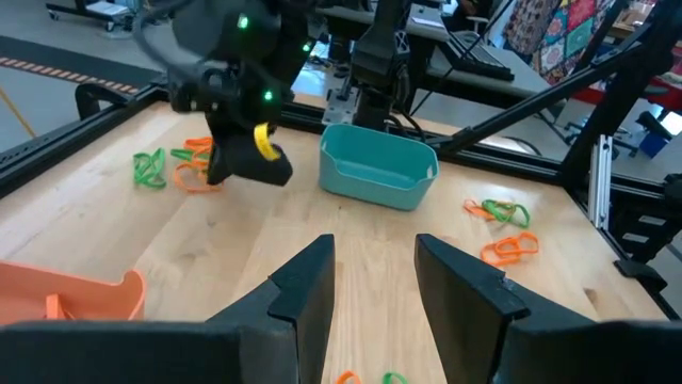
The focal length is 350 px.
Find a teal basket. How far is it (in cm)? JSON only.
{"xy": [377, 165], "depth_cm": 51.1}
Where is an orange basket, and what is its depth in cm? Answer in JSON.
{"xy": [44, 294], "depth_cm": 25.0}
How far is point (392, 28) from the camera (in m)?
0.496
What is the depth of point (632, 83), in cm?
50.3
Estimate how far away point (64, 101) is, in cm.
215.5
